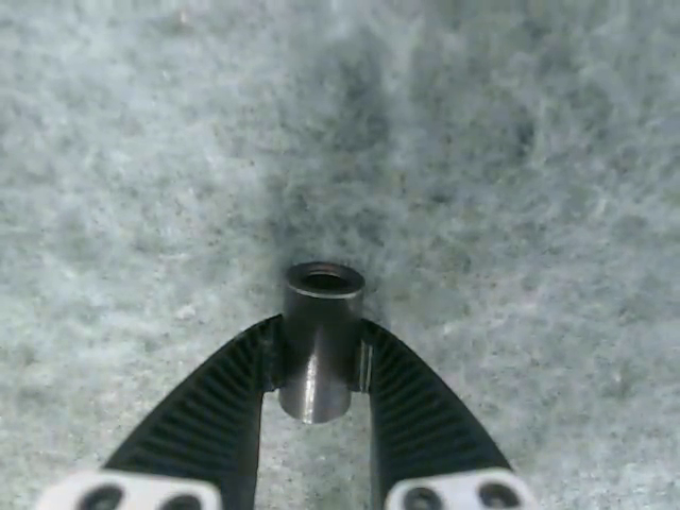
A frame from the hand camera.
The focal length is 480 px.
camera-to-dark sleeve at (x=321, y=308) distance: 10.5 cm
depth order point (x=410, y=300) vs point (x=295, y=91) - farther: Point (x=410, y=300)
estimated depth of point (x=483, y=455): 8.2 cm
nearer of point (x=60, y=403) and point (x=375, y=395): Point (x=375, y=395)
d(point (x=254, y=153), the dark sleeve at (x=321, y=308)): 3.9 cm
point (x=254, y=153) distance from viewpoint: 11.0 cm
